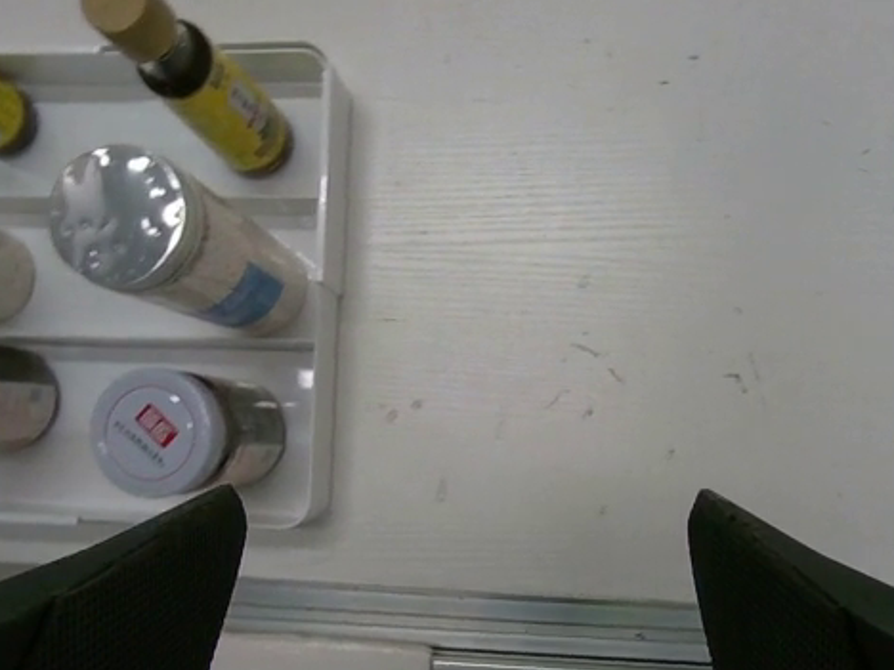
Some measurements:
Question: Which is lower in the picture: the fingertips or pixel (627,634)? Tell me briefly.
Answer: In the picture, pixel (627,634) appears lower than the fingertips.

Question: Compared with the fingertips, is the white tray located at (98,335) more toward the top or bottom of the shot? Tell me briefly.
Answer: The white tray located at (98,335) is closer to the top edge than the fingertips.

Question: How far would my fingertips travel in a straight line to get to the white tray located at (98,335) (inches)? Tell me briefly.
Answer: About 15 inches straight-line.

